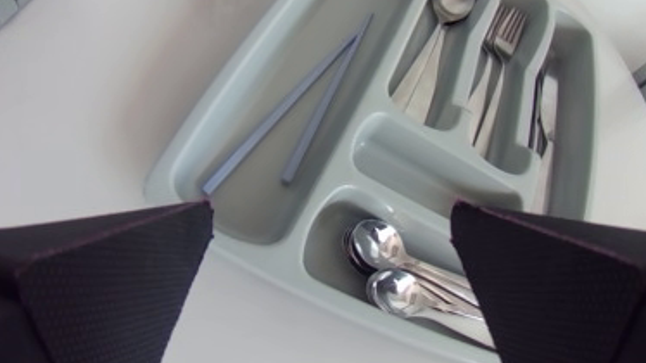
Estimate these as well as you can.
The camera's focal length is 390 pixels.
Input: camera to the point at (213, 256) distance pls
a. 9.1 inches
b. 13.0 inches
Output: a
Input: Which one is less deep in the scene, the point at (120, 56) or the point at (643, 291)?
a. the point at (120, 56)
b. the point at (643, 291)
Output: b
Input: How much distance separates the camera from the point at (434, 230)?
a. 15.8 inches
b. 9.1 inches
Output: b
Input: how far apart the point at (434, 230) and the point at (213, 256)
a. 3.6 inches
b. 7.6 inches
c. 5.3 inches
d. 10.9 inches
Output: c
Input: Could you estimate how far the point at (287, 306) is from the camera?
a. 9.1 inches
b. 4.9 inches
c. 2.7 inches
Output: a
